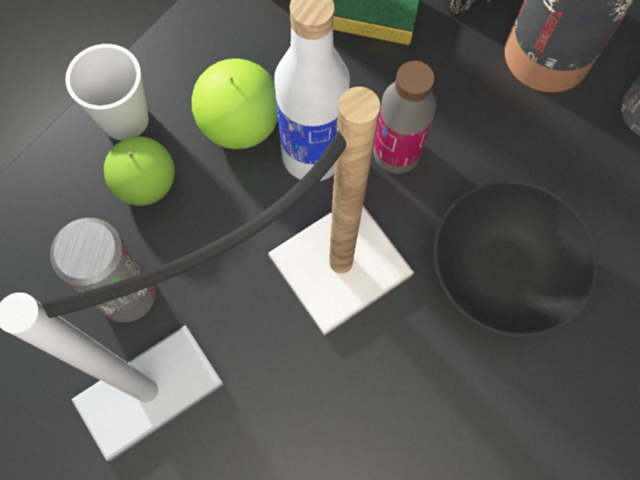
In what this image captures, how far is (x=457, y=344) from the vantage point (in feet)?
2.176

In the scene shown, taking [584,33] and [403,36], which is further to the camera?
[403,36]

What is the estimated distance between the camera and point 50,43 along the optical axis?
1616 millimetres

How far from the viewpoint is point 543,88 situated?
2.435 ft

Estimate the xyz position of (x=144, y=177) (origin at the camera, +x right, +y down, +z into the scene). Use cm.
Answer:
(-15.6, -5.5, 65.6)

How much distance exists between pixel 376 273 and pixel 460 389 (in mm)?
126

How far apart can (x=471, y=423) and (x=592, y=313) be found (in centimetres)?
15.2

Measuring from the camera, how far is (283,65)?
1.875ft

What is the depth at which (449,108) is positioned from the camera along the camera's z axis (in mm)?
740

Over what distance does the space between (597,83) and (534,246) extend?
0.194 m

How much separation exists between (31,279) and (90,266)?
0.547 ft

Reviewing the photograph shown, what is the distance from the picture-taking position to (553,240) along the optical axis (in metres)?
0.678

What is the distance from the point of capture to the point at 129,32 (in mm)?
1627

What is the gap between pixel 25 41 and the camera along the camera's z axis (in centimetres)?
161.7

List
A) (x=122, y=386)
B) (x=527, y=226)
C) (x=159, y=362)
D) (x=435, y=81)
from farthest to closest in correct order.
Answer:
(x=435, y=81) > (x=527, y=226) > (x=159, y=362) > (x=122, y=386)

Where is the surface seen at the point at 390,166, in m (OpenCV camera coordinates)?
(0.067, -0.070, 0.705)

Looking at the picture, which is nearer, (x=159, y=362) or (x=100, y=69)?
(x=159, y=362)
